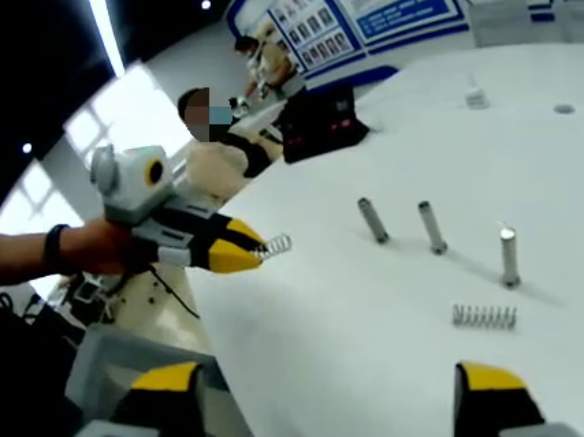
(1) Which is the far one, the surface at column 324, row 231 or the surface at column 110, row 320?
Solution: The surface at column 110, row 320
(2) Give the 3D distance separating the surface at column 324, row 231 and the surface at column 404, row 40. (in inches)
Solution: 99.2 inches
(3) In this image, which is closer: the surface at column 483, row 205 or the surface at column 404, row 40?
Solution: The surface at column 483, row 205
